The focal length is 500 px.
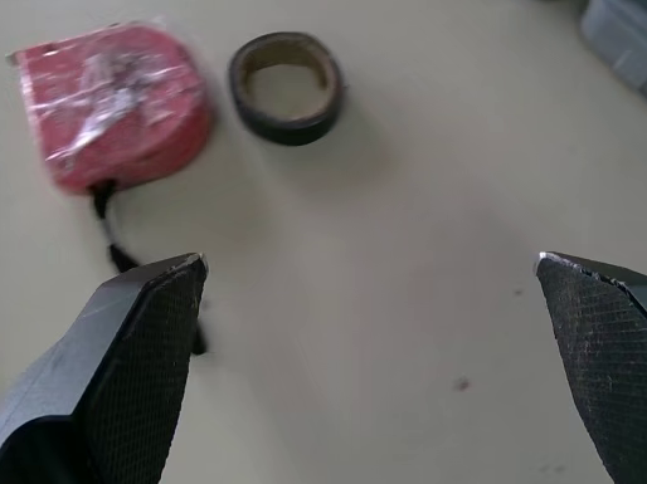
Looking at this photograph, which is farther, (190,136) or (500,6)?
(500,6)

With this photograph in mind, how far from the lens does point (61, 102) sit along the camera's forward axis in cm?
16.0

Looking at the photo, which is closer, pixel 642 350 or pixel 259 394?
pixel 642 350

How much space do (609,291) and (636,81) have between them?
0.147 meters

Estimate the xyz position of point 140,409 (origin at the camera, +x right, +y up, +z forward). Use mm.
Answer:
(-26, -24, 70)

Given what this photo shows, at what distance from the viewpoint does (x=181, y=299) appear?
89 millimetres

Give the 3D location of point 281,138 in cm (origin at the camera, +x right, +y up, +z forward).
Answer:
(-1.5, 3.7, 17.5)

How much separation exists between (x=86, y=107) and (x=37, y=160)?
0.029 m

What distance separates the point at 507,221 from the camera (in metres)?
0.168

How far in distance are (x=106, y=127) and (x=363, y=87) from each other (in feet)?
0.303

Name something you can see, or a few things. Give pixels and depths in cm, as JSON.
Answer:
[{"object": "red tape measure", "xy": [113, 99], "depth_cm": 16.0}]

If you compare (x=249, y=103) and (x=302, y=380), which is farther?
(x=249, y=103)

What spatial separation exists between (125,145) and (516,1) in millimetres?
166

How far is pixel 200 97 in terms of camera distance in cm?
16.4

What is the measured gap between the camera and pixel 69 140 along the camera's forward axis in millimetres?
156

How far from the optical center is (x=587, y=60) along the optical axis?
19.2 cm

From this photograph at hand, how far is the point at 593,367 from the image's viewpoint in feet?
0.271

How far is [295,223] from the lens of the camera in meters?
0.167
